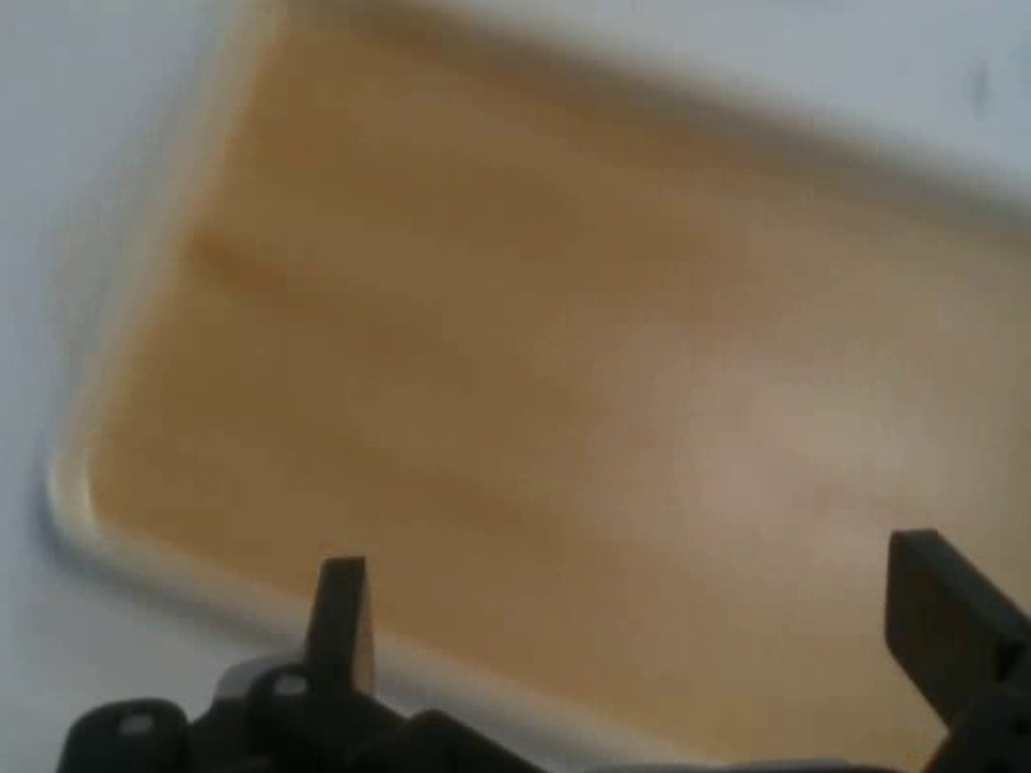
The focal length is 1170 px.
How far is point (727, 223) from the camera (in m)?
0.37
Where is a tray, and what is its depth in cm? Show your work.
Position in the image: (566, 444)
Edges: (485, 703), (695, 97)
Span in pixels = sqrt((695 - 485)^2 + (703 - 97)^2) = 641 px
Physical span ≈ 20.1 cm
Distance = focal length * physical span / span in pixels = 1170 * 20.1 / 641 = 36.7 cm
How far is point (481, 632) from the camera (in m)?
0.34
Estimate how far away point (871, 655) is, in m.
0.34
